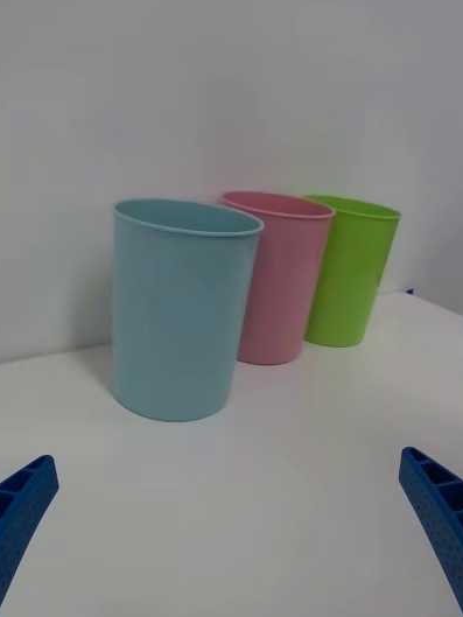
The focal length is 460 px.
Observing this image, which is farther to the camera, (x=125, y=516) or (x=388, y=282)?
(x=388, y=282)

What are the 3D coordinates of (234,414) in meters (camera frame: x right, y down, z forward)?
(0.004, 0.126, 0.538)

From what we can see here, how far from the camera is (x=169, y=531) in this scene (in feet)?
1.207

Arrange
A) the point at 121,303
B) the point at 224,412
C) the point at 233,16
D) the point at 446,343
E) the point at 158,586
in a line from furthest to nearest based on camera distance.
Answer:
the point at 446,343
the point at 233,16
the point at 224,412
the point at 121,303
the point at 158,586

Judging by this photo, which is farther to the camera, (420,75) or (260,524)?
(420,75)

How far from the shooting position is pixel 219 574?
33.5 centimetres

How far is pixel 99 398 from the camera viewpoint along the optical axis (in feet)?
1.766

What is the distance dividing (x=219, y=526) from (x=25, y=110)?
0.472 meters

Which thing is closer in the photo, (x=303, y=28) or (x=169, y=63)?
(x=169, y=63)

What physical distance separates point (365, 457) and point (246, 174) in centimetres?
44.4

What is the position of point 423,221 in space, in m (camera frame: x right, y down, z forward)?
(0.427, -0.193, 1.025)

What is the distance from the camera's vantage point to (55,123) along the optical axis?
1.738 ft

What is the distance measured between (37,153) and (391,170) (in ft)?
2.142

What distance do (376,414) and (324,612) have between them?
293 millimetres

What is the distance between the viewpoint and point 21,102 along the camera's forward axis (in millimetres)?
503

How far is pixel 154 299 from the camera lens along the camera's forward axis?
17.93 inches

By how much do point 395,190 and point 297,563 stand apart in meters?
0.780

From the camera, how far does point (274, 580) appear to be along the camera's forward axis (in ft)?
1.100

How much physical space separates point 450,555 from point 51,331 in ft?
1.922

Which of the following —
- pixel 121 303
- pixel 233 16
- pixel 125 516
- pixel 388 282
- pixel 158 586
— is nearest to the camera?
pixel 158 586

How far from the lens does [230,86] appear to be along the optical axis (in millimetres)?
642

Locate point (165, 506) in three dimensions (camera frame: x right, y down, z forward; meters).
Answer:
(-0.058, 0.174, 0.392)

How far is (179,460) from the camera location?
1.483 feet
